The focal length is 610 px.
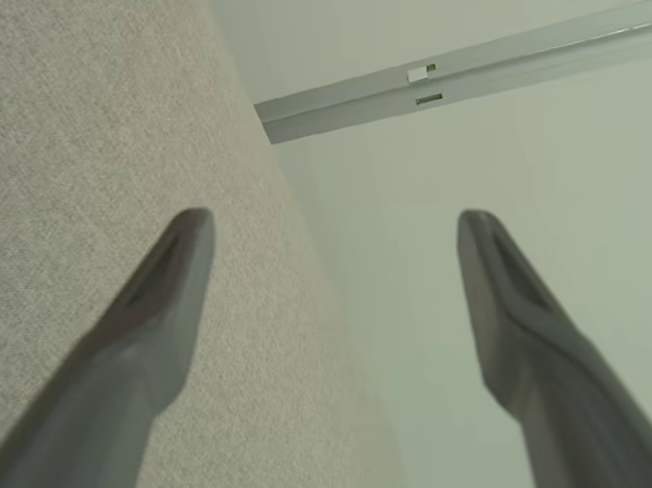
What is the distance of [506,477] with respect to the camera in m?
1.180

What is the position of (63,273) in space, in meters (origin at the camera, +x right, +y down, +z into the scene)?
(-0.091, 0.010, 0.208)

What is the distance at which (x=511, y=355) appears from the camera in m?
0.086

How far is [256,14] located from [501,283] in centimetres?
63.7

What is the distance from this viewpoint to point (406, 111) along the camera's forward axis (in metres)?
0.743

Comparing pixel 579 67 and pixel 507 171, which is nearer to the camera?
pixel 579 67

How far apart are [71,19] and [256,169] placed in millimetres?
200

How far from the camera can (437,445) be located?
3.741 ft

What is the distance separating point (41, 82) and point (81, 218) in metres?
0.051

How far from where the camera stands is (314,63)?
0.700 meters

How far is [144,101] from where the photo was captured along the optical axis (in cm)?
27.7

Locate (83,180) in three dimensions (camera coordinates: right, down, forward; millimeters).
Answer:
(-92, -24, 225)

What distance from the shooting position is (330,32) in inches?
26.64

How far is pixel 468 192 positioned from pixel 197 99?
54.7cm

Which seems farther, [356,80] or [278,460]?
[356,80]

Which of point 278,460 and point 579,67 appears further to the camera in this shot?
point 579,67

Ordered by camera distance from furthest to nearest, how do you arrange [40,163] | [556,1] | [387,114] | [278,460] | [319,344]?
[387,114] > [556,1] > [319,344] > [278,460] > [40,163]

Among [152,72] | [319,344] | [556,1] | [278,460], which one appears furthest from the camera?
[556,1]

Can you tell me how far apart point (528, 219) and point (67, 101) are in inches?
28.56

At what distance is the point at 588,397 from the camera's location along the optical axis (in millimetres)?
75

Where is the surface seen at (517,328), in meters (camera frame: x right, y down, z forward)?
(0.026, 0.012, 0.085)

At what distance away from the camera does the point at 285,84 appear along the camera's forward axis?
717mm

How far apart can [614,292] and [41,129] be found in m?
0.882
